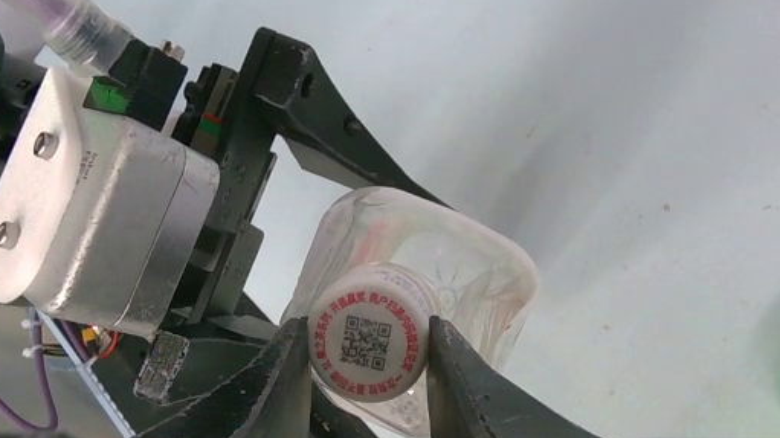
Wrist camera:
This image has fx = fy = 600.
From fingertips to the white cap at (370, 318), what's the distance?
0.6 inches

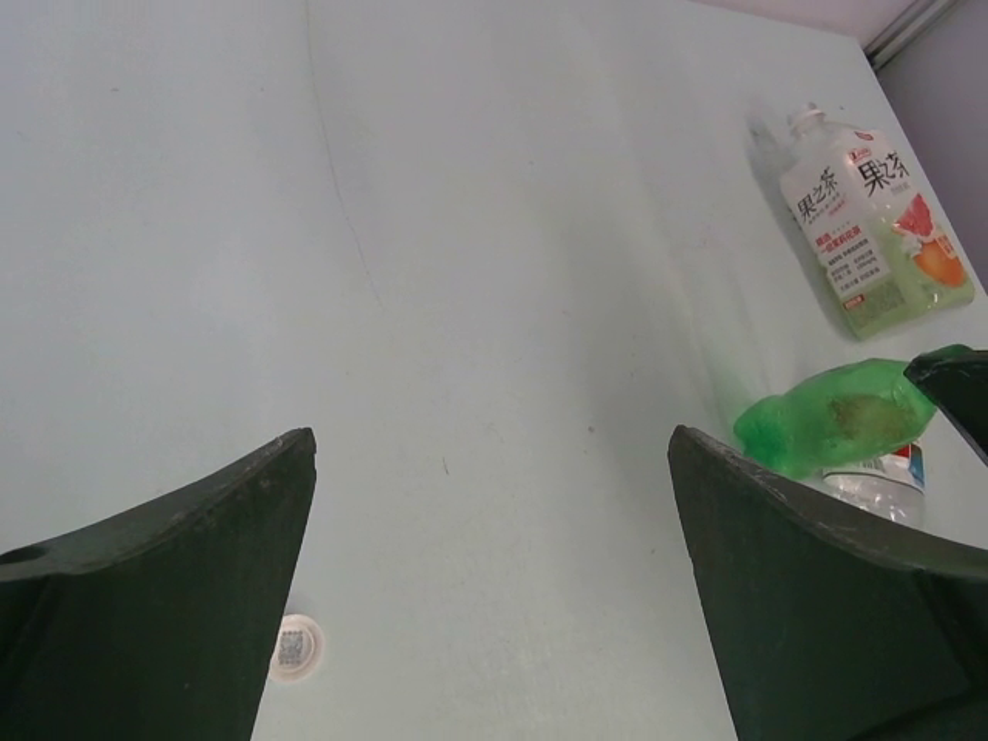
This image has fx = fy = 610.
From fingertips to the white cap at (300, 647), what's the distance?
8.3 inches

